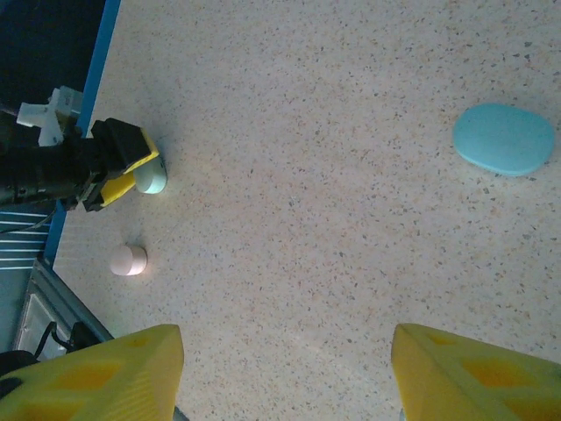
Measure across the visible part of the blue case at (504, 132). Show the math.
Actual size ≈ 4.3 cm
Edge pixels: (493, 171), (512, 106)
Apparent size = sqrt((512 - 493)^2 + (171 - 106)^2) = 68 px
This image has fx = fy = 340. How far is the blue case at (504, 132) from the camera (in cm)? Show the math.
Depth = focal length * actual size / apparent size = 340 * 4.3 / 68 = 21.5 cm
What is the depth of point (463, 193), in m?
0.254
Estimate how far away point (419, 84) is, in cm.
27.9
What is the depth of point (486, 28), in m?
0.254
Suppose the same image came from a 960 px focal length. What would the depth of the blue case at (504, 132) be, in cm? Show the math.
Depth = focal length * actual size / apparent size = 960 * 4.3 / 68 = 60.7 cm
